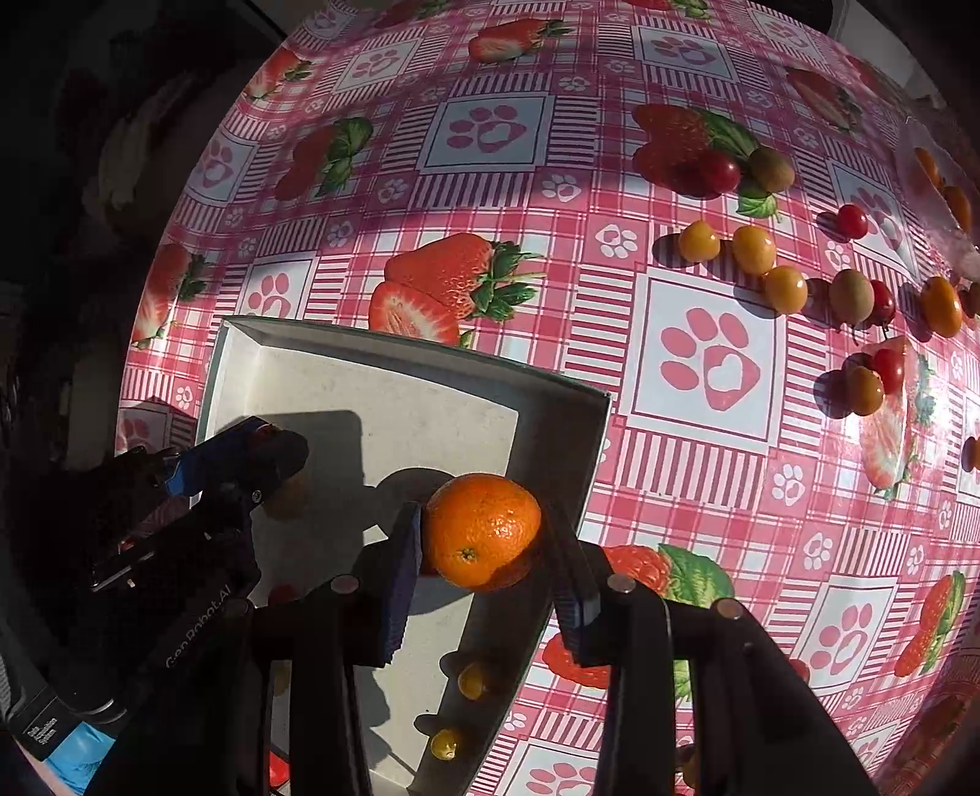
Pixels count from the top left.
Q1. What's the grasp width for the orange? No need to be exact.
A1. 3cm.

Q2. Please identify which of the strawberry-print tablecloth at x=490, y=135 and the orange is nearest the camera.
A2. The orange.

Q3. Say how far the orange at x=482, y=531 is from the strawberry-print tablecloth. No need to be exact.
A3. 21cm.

